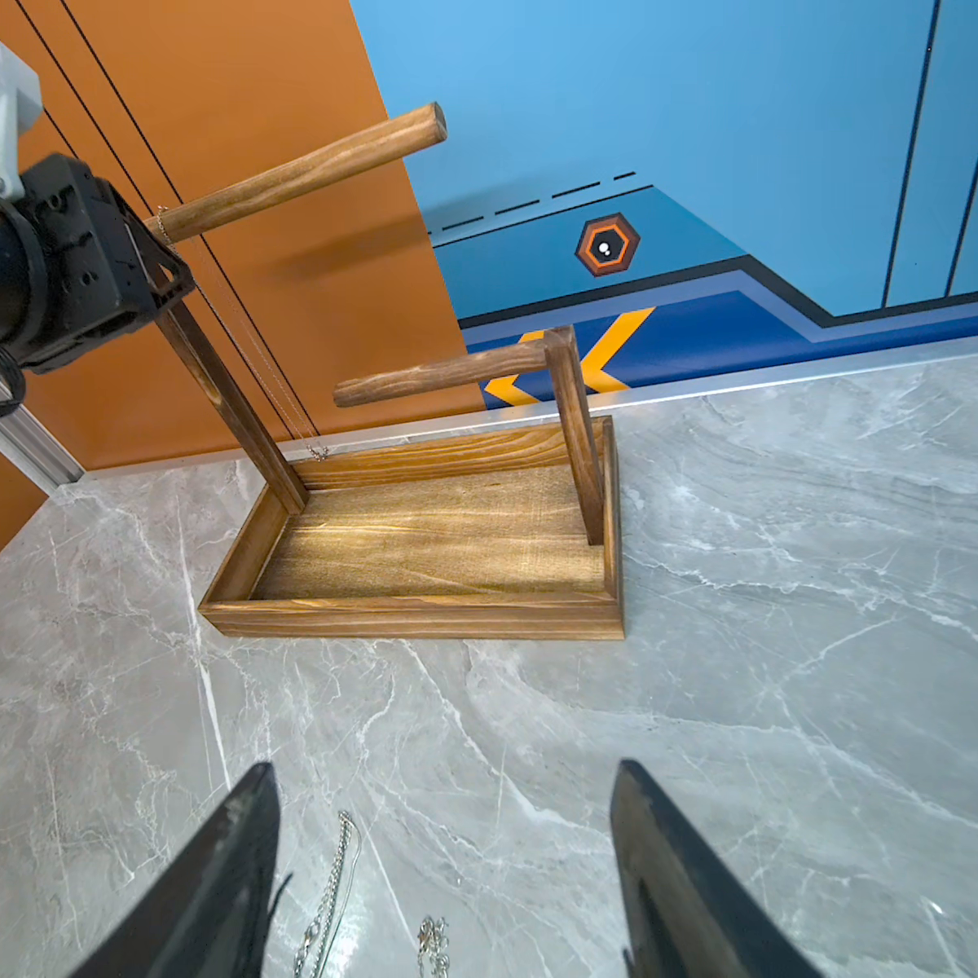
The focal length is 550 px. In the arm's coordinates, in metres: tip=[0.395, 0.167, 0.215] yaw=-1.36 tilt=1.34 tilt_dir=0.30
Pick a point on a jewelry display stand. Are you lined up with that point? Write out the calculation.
Jewelry display stand: pixel (407, 616)
Spot straight below the gripper: below the image
Gap right in the image: about -0.093 m
Gap up in the image: about 0.178 m
Image right, in the arm's axes = (cos(yaw), sin(yaw)) = (cos(-1.36), sin(-1.36)) = (0.209, -0.978)
Image up, in the arm's axes = (-sin(yaw), cos(yaw)) = (0.978, 0.209)
Move = gap right * image right + gap up * image up = -0.093 * (0.209, -0.978) + 0.178 * (0.978, 0.209) = (0.155, 0.128) m
New position = tip + move = (0.395, 0.167) + (0.155, 0.128) = (0.550, 0.295) m
Length of the move = sqrt(0.155^2 + 0.128^2) = 0.201 m
Lined up (within 0.02 m)? 0.201 >= 0.02, so no
